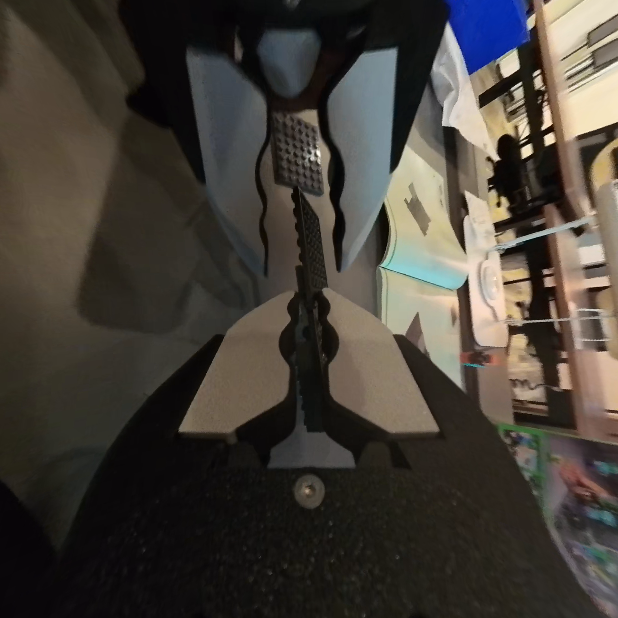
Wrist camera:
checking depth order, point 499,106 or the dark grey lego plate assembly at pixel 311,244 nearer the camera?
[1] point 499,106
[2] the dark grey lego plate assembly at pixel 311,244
2
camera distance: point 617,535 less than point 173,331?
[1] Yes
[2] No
2
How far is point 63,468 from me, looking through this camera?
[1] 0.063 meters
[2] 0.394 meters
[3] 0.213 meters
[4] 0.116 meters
4
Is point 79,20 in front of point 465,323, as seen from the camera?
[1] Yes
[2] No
1
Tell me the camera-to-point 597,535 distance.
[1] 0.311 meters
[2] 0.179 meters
1
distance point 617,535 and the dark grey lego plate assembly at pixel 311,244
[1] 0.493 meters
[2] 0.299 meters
1
